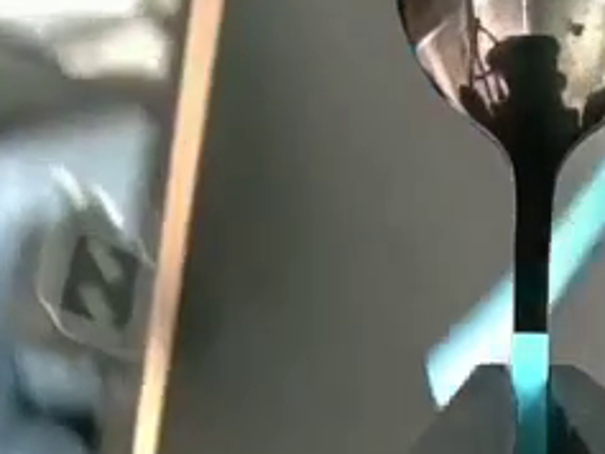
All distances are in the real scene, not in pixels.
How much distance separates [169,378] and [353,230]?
0.09m

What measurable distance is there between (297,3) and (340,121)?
73 millimetres

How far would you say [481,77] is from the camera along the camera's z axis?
9.6 centimetres

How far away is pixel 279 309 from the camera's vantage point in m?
0.31

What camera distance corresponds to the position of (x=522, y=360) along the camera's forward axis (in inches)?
3.82

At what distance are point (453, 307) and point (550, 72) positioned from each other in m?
0.19

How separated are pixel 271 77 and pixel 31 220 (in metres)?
0.11

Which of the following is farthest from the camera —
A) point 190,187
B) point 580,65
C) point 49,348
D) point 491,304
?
point 190,187

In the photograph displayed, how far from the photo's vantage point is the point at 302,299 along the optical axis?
1.009 ft

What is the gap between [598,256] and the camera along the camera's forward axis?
253 mm

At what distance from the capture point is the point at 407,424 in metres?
0.26

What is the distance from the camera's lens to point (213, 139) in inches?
14.56

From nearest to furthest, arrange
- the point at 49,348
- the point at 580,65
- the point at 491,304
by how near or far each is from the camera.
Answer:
the point at 580,65 < the point at 491,304 < the point at 49,348

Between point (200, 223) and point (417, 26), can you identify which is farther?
point (200, 223)

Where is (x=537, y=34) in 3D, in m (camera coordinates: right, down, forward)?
(0.027, -0.022, 0.092)

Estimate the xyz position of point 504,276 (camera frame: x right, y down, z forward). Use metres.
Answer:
(0.067, 0.016, 0.267)

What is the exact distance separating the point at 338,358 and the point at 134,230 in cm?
11.0

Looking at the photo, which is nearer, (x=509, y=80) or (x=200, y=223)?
(x=509, y=80)

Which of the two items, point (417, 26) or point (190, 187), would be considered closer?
point (417, 26)

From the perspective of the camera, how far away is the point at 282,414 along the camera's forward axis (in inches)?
11.46

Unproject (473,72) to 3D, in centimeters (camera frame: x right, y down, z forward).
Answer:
(2.0, -1.8, 9.6)

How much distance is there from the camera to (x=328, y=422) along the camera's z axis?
0.920ft

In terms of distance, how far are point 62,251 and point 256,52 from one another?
125 millimetres
